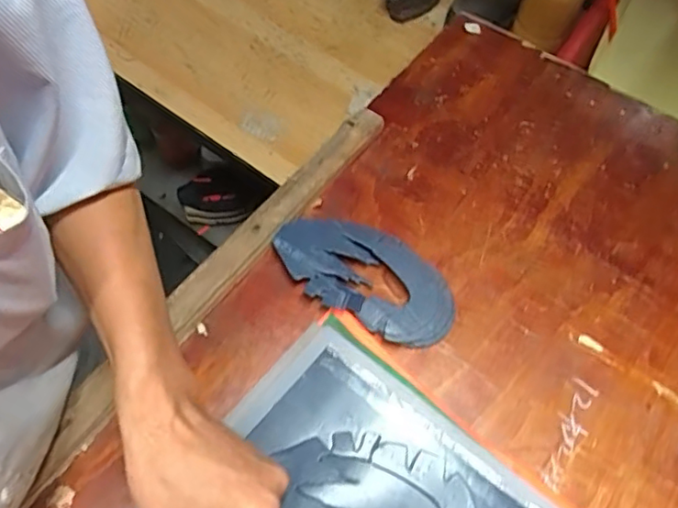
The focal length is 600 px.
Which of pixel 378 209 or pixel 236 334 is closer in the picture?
pixel 236 334

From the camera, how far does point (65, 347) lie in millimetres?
439

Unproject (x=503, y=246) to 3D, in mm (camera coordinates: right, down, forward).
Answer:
(157, -8, 567)

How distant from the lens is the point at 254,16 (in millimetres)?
1003

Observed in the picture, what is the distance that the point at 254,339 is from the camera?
0.52 m

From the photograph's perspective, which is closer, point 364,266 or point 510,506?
point 510,506

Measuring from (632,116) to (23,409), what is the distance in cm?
63.7

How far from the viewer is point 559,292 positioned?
1.783 ft

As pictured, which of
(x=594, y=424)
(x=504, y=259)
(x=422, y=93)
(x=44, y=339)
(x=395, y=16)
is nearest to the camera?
(x=44, y=339)

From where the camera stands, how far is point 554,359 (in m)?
0.52

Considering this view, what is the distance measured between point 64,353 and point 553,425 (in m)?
0.39

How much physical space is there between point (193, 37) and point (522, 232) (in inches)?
26.45

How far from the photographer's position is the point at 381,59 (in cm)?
94.2

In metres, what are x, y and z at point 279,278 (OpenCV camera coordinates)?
(-0.054, 0.022, 0.545)

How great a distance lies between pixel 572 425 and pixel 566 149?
0.29m

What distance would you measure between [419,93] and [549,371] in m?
0.32

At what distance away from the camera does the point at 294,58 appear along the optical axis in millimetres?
969

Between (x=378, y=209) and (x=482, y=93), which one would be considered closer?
(x=378, y=209)

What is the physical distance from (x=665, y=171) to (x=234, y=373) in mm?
479

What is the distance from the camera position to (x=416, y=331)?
510 millimetres

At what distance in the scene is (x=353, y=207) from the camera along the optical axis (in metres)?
0.58

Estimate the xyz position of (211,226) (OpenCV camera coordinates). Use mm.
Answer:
(-286, -63, 1348)

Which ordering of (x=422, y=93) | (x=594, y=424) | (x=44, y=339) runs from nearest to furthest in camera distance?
1. (x=44, y=339)
2. (x=594, y=424)
3. (x=422, y=93)
